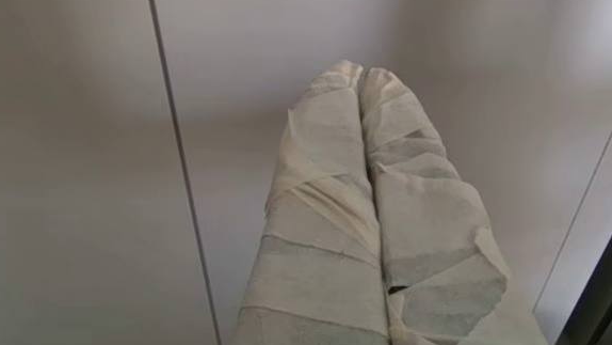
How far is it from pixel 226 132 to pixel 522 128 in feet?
1.033

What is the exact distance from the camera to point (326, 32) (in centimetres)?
60.0

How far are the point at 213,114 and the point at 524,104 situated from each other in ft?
1.036

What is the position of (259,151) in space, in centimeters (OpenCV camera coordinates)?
(-4.7, -2.3, 70.5)

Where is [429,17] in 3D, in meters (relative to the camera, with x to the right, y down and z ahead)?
(0.108, -0.136, 0.604)

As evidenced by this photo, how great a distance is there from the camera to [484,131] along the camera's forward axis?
0.734 m

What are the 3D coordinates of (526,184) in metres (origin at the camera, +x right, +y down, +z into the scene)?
(0.258, 0.013, 0.817)

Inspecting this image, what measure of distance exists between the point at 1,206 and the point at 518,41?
1.744ft

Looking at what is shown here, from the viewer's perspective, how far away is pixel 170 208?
0.755 metres

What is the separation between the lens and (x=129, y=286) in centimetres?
85.8

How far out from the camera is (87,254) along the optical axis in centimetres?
79.1

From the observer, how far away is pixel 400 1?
23.05 inches

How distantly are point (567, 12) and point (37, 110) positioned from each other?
48.5 centimetres

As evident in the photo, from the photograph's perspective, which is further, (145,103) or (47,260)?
(47,260)

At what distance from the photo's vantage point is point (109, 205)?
2.401 feet

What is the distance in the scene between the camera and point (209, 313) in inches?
37.15

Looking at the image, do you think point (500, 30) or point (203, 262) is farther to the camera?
point (203, 262)

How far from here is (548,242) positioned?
92.8cm

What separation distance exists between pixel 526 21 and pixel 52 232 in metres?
0.528

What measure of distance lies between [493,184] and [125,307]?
1.573ft
